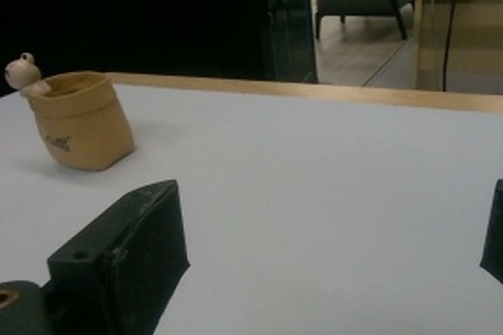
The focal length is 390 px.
- Let's figure out how wide the cup is. Give it in inches. A rough figure will do. Leave out the unit.
= 3
- how far away is the cup from the camera in this shot
Give it in inches. A rough figure will do. Leave out the unit.
= 14
